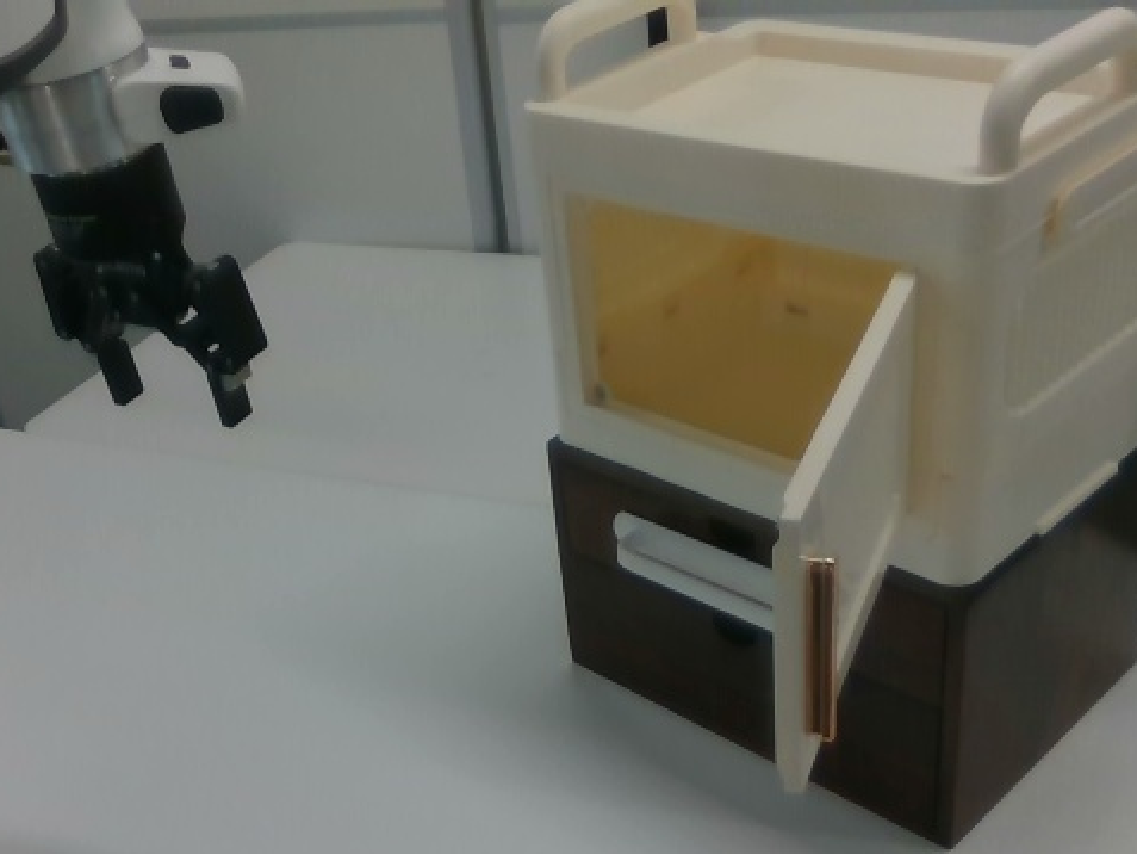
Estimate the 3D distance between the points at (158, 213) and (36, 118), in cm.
8.3
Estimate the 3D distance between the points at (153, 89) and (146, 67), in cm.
1.5
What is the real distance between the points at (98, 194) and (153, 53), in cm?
8.4
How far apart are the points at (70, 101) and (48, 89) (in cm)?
1.2
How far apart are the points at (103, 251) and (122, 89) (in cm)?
9.0
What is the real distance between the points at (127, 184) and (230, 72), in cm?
8.2
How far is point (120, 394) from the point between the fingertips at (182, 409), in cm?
4.5
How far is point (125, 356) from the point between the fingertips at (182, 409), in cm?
5.2
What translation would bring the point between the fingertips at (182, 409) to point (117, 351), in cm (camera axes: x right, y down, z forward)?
-4.1, -3.6, 0.4
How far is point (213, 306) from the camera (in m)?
0.810
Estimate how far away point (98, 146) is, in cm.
76.2
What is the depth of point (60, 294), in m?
0.879
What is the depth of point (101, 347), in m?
0.893
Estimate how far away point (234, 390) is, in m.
0.856
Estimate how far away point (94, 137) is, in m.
0.759
